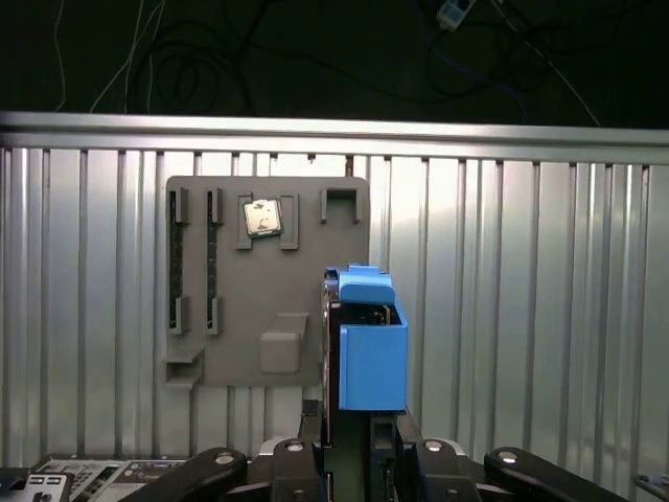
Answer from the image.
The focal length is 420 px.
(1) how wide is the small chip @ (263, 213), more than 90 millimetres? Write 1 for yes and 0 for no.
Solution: 0
